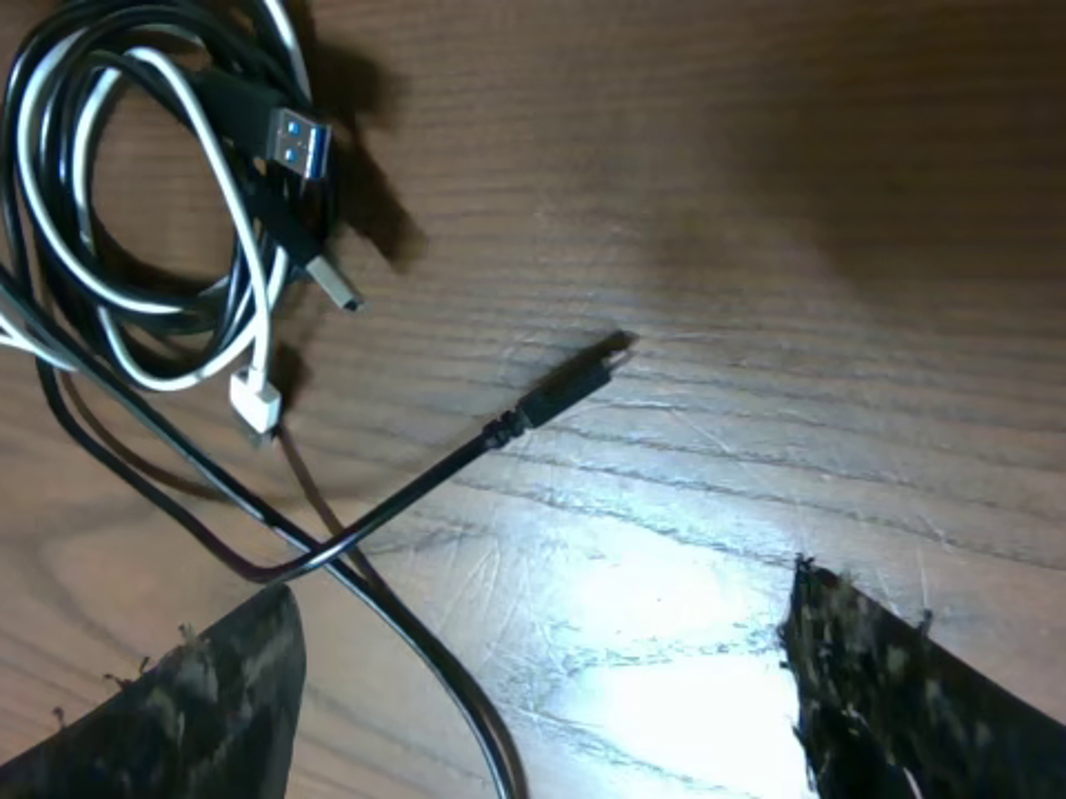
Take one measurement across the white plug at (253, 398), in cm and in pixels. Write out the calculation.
True span ≈ 1.7 cm
Opposite edges: (234, 376), (275, 423)
Span in pixels = sqrt((275 - 234)^2 + (423 - 376)^2) = 62 px
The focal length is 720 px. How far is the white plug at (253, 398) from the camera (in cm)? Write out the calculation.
Distance = focal length * true span / span in pixels = 720 * 1.7 / 62 = 19.7 cm
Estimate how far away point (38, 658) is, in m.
0.266
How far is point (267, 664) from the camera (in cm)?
8.5
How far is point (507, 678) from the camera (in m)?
0.192
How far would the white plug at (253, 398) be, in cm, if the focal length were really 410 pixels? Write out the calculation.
Distance = focal length * true span / span in pixels = 410 * 1.7 / 62 = 11.2 cm
